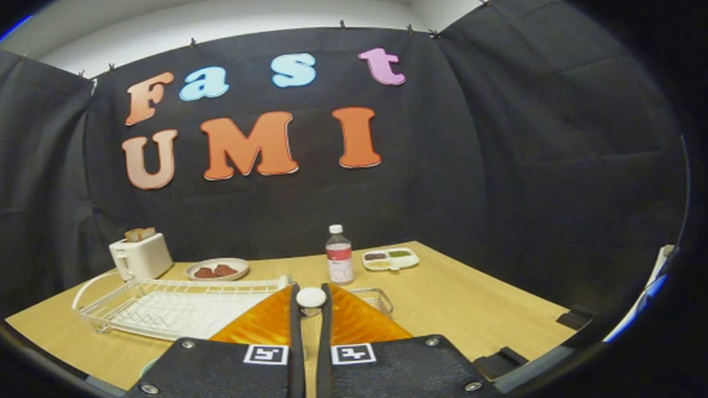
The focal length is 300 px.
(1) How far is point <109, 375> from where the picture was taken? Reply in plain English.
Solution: 21.6 centimetres from the camera.
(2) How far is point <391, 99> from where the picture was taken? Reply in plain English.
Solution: 93.4 centimetres from the camera.
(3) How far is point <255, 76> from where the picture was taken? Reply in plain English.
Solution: 87.7 centimetres from the camera.
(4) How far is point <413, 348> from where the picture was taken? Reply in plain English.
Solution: 8.0 centimetres from the camera.
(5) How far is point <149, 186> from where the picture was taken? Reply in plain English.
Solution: 82.8 centimetres from the camera.
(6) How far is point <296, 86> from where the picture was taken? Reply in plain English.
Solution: 89.4 centimetres from the camera.
